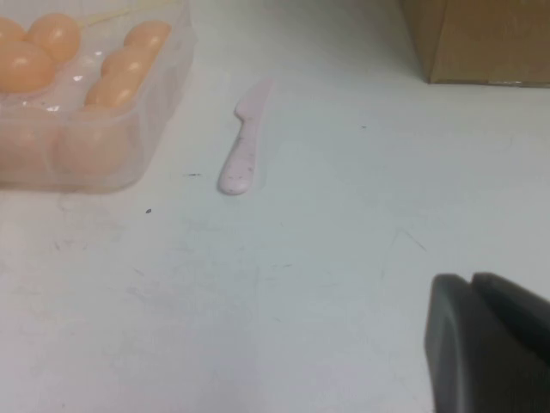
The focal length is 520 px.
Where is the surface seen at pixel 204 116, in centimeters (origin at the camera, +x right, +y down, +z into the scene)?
(-5.2, -7.8, 42.4)

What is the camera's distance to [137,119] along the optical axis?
33.2cm

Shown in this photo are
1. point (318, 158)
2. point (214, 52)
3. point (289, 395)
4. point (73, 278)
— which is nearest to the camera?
point (289, 395)

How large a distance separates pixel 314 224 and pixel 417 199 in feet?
0.236

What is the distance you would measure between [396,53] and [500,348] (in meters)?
0.464

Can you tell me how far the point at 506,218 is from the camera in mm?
324

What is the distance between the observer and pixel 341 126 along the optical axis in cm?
40.7

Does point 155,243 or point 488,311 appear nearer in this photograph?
point 488,311

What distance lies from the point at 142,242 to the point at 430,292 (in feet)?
0.555

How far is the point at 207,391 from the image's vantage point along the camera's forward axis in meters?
0.239

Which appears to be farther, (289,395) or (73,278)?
(73,278)

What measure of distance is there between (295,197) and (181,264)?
0.090 meters

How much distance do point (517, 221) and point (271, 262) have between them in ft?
0.505

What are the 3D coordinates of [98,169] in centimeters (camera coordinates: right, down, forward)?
(-11.1, -2.8, 34.1)

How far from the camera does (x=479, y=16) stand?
411 mm

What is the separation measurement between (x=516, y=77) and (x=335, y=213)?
0.232 m

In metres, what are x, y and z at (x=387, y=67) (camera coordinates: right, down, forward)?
(0.110, -0.133, 0.481)

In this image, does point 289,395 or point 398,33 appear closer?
point 289,395

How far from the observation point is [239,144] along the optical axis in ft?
1.277

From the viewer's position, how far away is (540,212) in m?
0.326

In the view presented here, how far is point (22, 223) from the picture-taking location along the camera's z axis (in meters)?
0.331

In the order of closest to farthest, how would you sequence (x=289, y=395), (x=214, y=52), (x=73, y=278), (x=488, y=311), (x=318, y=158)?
(x=488, y=311), (x=289, y=395), (x=73, y=278), (x=318, y=158), (x=214, y=52)

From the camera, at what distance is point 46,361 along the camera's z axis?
0.254m
